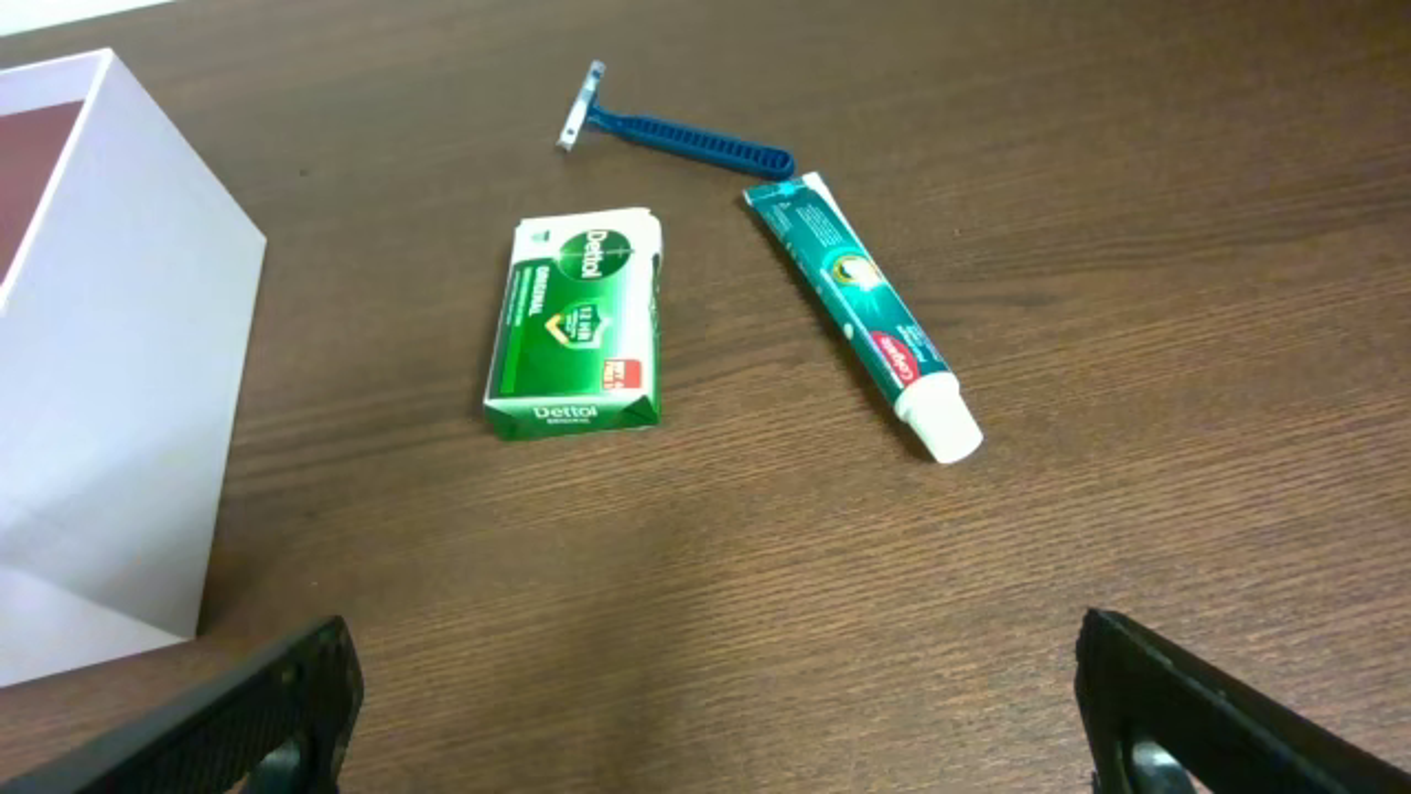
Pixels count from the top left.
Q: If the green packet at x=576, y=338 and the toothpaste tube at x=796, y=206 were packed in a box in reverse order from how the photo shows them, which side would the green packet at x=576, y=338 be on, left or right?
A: right
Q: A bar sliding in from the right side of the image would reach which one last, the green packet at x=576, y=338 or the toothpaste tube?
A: the green packet
